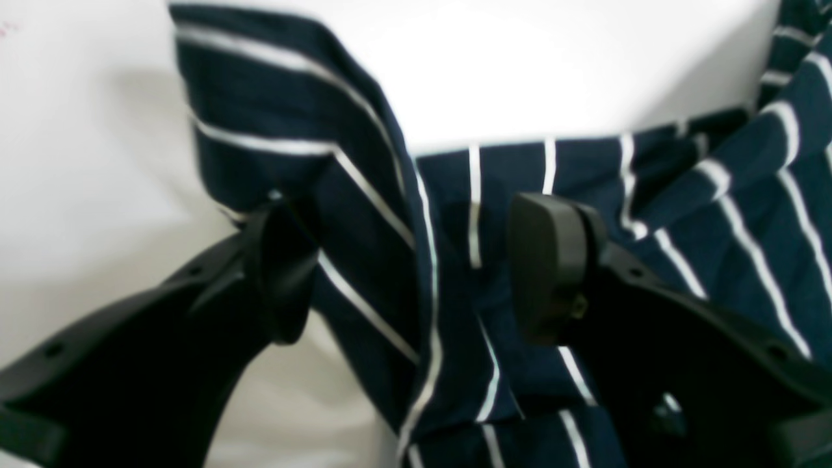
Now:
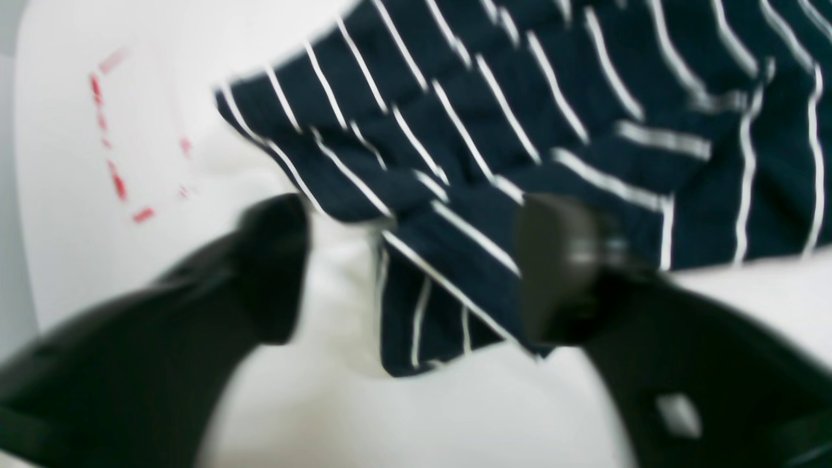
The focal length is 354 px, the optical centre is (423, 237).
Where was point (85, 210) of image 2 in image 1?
out of view
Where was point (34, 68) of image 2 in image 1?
out of view
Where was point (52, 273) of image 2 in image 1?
out of view
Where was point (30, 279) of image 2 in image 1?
out of view
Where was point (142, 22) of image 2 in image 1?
out of view
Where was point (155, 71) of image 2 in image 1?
out of view
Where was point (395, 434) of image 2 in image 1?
out of view
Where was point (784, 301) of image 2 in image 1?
hidden
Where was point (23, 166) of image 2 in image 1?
out of view
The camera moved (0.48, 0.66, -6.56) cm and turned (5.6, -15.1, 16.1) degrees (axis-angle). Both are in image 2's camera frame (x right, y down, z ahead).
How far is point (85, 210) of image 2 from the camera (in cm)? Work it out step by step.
Match in image 1: out of view, so can't triangulate
Estimated depth ~ 30.5 cm
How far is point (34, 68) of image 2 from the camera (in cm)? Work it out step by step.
Match in image 1: out of view, so can't triangulate
Estimated depth ~ 34.0 cm
